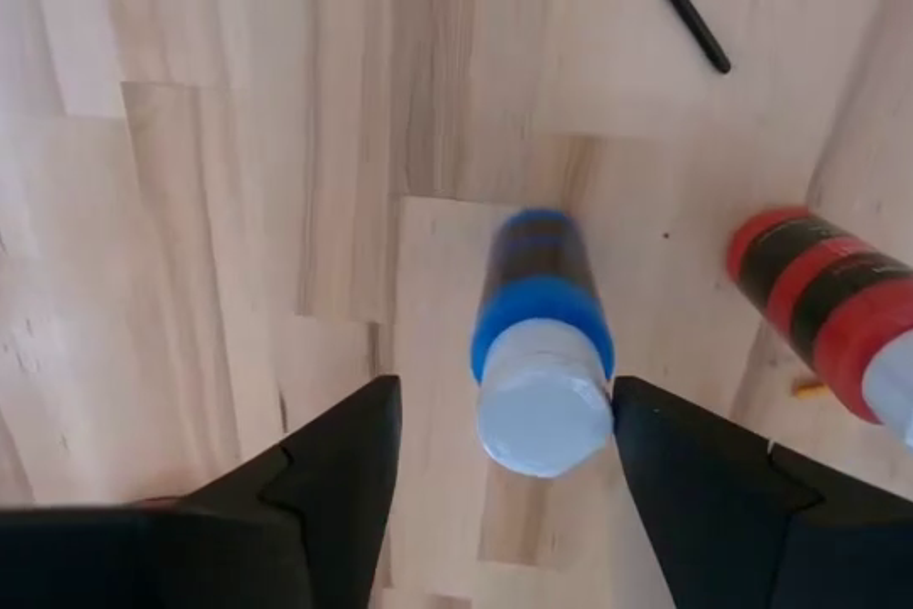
1. To move the red paint bottle at 854,322 away from the middle of the image, do I slide it left or right?
[a] right
[b] left
[a]
2. If the red paint bottle at 854,322 gets towed away from the middle of the image, which side goes last, left or right?
[a] right
[b] left
[b]
